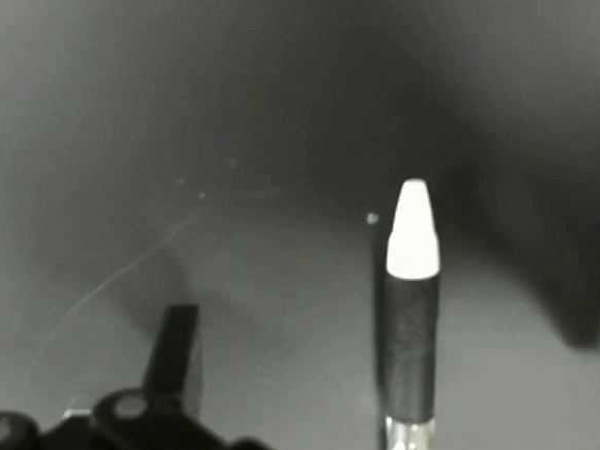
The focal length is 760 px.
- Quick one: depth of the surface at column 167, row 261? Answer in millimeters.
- 162mm
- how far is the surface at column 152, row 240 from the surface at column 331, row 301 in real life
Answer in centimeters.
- 4.1cm
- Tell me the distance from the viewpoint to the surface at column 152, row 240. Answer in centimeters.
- 16.1cm
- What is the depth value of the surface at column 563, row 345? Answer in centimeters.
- 17.5cm
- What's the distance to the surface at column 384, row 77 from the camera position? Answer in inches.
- 6.0in
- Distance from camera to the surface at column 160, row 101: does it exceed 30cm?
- no
